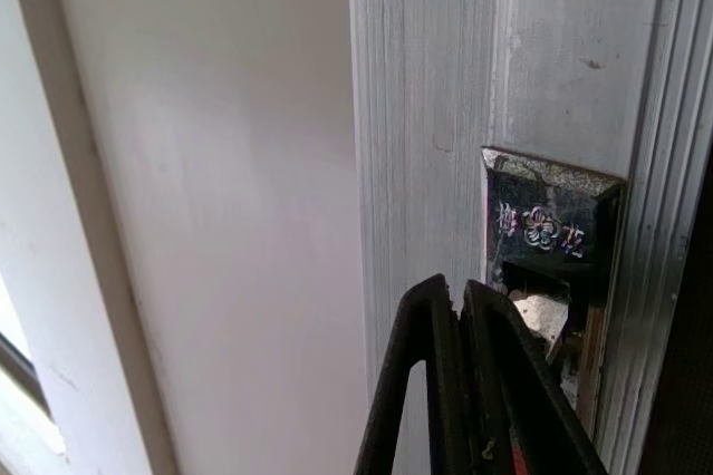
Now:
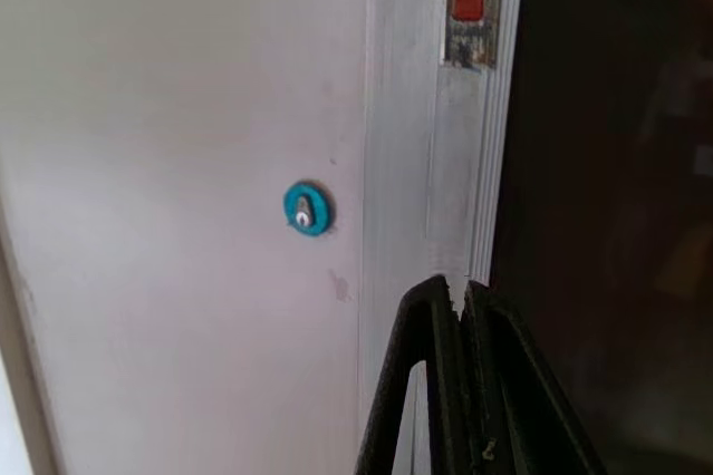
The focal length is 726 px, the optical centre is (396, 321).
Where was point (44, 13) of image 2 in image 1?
[155, 86]
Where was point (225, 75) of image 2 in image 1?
[330, 190]
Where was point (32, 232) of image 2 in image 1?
[158, 298]
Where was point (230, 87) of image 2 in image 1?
[334, 205]
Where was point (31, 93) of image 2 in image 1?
[149, 165]
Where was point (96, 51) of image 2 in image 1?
[203, 135]
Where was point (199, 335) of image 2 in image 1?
[306, 448]
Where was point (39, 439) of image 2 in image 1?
out of view
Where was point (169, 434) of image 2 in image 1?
out of view
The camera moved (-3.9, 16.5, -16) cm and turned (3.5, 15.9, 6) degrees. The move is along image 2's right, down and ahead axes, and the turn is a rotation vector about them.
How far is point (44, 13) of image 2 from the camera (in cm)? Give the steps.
Match in image 1: (155, 86)
Lens distortion: small
Corrected for the turn = (155, 86) rotated by (-3.5, -15.9, -6) degrees = (-117, 144)
Disparity in x = -117 - 44 = -161 px
Pixels from centre = -117 - 396 = -513 px
Depth = (focal length * move right - pixels from centre * move ahead) / disparity = (726 * (-3.9) - (-513) * (-16)) / (-161) = (-2831.4 - 8208) / (-161) = -11039.4 / (-161) = 68.6 cm
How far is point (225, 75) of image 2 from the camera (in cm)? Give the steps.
Match in image 1: (330, 190)
Lens distortion: small
Corrected for the turn = (330, 190) rotated by (-3.5, -15.9, -6) degrees = (106, 247)
Disparity in y = 247 - 75 = 172 px
Pixels from centre = 247 - 321 = -74 px
Depth = (focal length * move down - pixels from centre * move ahead) / disparity = (726 * 16.5 - (-74) * (-16)) / 172 = (11979 - 1184) / 172 = 10795 / 172 = 62.8 cm
